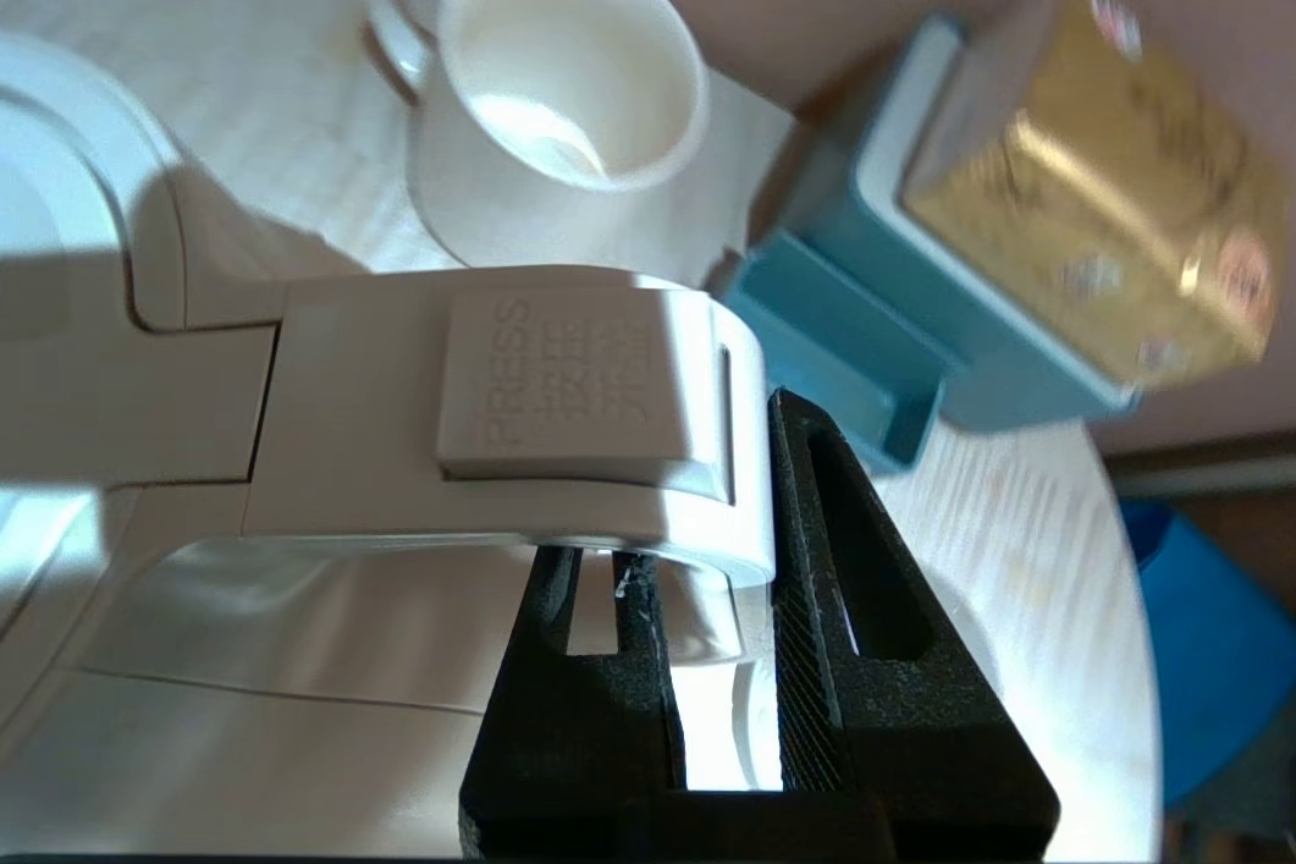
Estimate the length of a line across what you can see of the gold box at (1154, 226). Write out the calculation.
Actual size ≈ 16.0 cm
Edge pixels: (960, 61), (1271, 325)
Apparent size = sqrt((1271 - 960)^2 + (325 - 61)^2) = 408 px
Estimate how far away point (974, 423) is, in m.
0.411
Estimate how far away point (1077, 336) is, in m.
0.326
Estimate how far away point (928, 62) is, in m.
0.340
